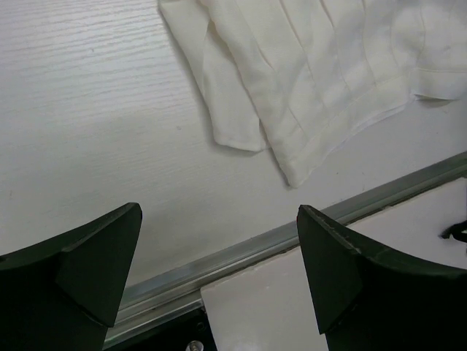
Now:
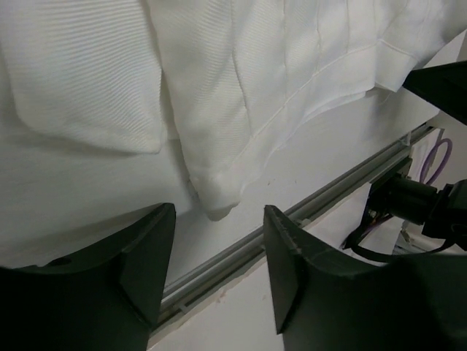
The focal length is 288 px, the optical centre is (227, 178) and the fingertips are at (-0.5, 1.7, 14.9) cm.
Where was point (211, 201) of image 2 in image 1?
[291, 177]
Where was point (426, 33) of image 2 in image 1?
[460, 53]
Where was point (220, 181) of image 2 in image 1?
[293, 165]
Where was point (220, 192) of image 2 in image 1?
[295, 172]
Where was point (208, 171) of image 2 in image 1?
[286, 160]
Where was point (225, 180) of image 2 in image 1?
[296, 165]
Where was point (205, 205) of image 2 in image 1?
[288, 179]
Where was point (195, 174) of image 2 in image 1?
[282, 163]
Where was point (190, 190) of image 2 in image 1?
[281, 172]
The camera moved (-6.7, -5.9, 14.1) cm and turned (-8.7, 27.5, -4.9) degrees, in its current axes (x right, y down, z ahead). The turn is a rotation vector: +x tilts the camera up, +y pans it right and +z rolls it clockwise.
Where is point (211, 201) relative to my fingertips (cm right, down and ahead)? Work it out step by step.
Match in image 1: (291, 177)
Lens distortion: small
Without the rotation = (291, 177) rotated by (8.7, -27.5, 4.9) degrees = (152, 131)
Parallax in y = 131 − 201 = -70 px
Pixels from centre = 131 − 178 = -47 px
Depth = (focal length × move down − pixels from centre × move ahead) / parallax = (288 × (-5.9) − (-47) × 14.1) / (-70) = (-1699.2 − (-662.7)) / (-70) = -1036.5 / (-70) = 14.8 cm
Right of the camera = (x − centre x) × depth / focal length = (211 − 227) × 14.8 / 288 = -0.8 cm
Down from the camera = (y − centre y) × depth / focal length = (201 − 178) × 14.8 / 288 = 1.2 cm
From the fingertips = (right, down, depth) − fingertips = (-0.8, 1.2, 14.8) − (-0.5, 1.7, 14.9) = (-0.3, -0.5, -0.1) cm
Between the fingers? yes
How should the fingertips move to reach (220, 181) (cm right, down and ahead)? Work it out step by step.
Match in image 1: (293, 165)
Lens distortion: small
Without the rotation = (293, 165) rotated by (8.7, -27.5, 4.9) degrees = (155, 119)
Parallax in x = 155 − 220 = -65 px
Pixels from centre = 155 − 227 = -72 px
Depth = (focal length × move right − pixels from centre × move ahead) / parallax = (288 × (-6.7) − (-72) × 14.1) / (-65) = (-1929.6 − (-1015.2)) / (-65) = -914.4 / (-65) = 14.1 cm
Right of the camera = (x − centre x) × depth / focal length = (220 − 227) × 14.1 / 288 = -0.3 cm
Down from the camera = (y − centre y) × depth / focal length = (181 − 178) × 14.1 / 288 = 0.1 cm
From the fingertips = (right, down, depth) − fingertips = (-0.3, 0.1, 14.1) − (-0.5, 1.7, 14.9) = (0.2, -1.6, -0.8) cm
Between the fingers? maybe
